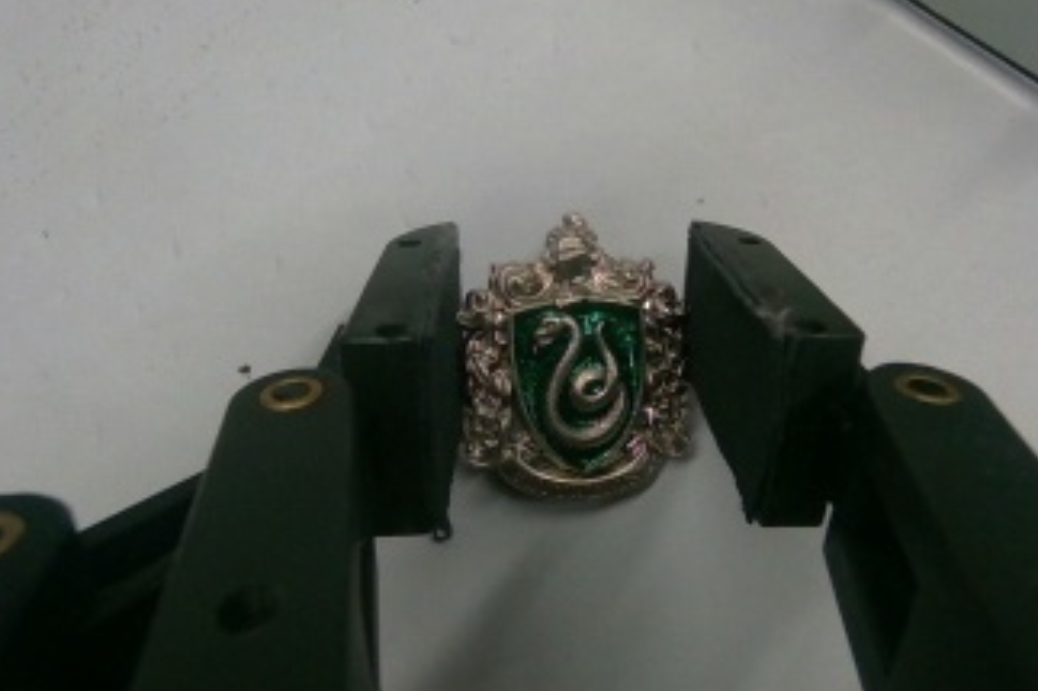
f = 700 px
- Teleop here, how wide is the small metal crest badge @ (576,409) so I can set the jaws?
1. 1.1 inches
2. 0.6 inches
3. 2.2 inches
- 1.
